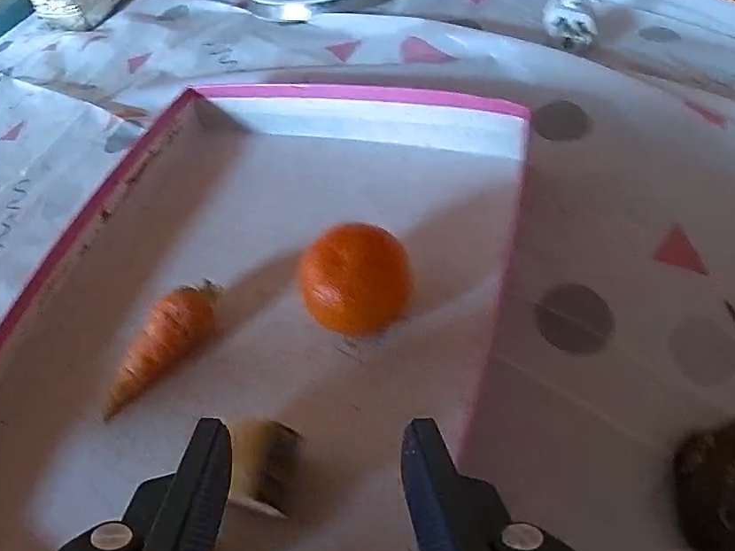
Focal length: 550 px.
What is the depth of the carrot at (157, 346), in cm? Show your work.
True size ≈ 2.1 cm
Opposite edges: (142, 327), (175, 369)
Size in the image = √((175 − 142)² + (369 − 327)²) = 53 px
Depth = focal length × true size / size in the image = 550 × 2.1 / 53 = 21.8 cm
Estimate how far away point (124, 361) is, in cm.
20.1
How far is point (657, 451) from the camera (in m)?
0.152
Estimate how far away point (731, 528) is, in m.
0.115
